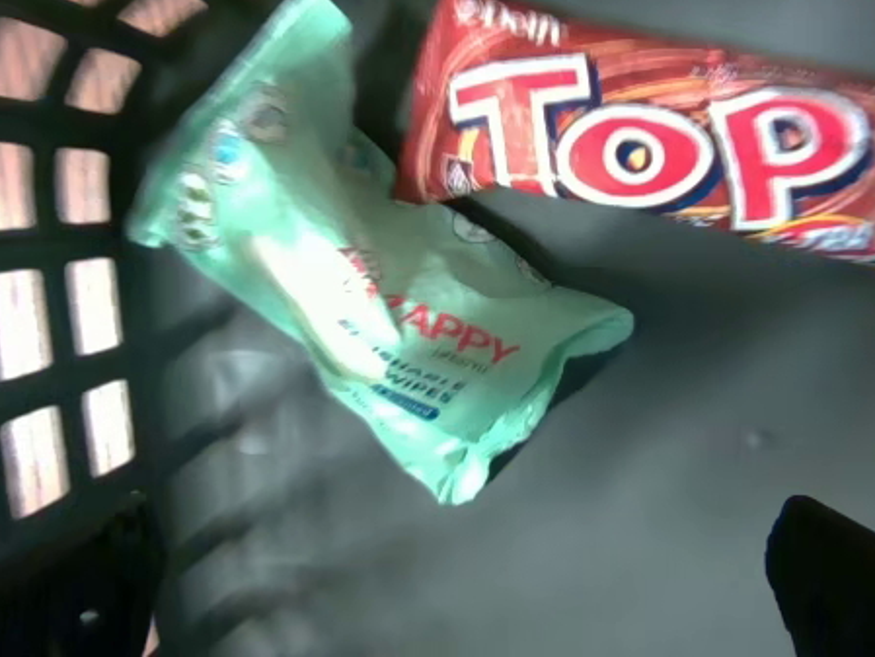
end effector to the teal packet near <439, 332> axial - 5 cm
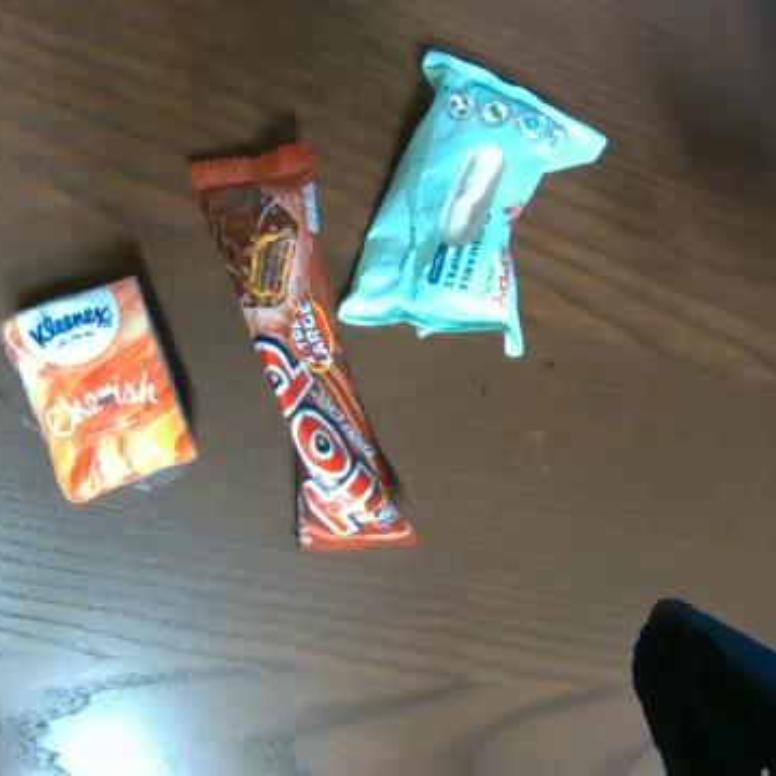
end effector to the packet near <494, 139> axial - 23 cm
